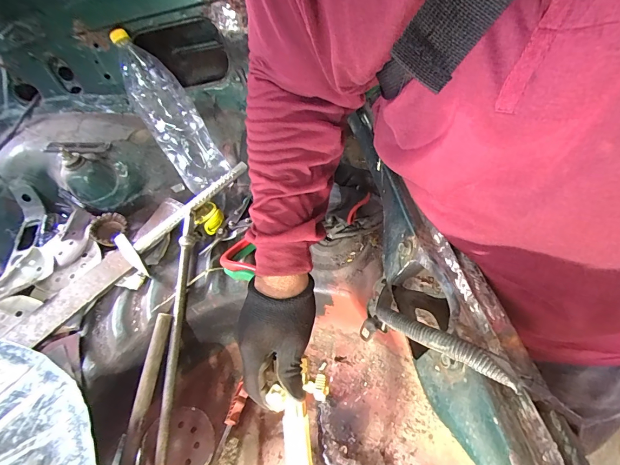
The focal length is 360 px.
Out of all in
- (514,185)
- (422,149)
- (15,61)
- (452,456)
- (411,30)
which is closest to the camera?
(411,30)

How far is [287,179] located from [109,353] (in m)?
0.416

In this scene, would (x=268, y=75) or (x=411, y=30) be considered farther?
(x=268, y=75)

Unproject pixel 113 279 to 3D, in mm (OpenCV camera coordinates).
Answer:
(-348, 83, 630)

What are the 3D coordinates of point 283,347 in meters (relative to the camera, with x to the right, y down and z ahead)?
(-0.028, 0.121, 0.375)

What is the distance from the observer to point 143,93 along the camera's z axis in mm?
656

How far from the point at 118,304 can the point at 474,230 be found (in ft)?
1.914

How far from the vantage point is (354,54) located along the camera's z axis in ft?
0.814

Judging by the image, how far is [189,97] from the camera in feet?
2.410

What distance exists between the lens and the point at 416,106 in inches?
9.63

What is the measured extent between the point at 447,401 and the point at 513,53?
221 mm

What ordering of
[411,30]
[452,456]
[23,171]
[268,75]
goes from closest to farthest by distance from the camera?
[411,30] < [268,75] < [452,456] < [23,171]

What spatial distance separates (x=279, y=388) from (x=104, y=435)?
1.183ft

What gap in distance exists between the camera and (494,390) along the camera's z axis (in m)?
0.224

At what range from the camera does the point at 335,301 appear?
0.601m

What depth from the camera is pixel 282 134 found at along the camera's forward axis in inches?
15.01

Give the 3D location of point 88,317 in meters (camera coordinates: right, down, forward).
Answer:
(-0.375, 0.144, 0.602)

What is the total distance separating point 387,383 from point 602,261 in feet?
1.463

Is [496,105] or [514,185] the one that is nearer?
[496,105]

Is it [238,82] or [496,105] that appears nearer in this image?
[496,105]

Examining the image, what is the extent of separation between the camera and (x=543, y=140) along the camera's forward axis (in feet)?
0.595

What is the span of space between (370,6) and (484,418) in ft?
0.854

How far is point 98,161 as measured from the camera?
0.684m
